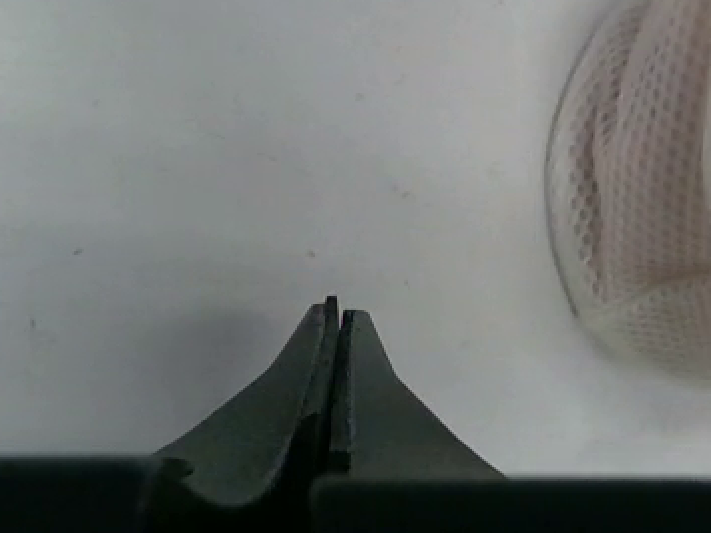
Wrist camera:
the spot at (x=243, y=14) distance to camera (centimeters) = 20.9
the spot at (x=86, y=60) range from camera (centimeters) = 19.1
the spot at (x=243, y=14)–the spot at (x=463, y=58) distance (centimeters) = 7.4
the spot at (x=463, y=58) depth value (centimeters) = 24.5
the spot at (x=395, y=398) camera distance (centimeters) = 9.8
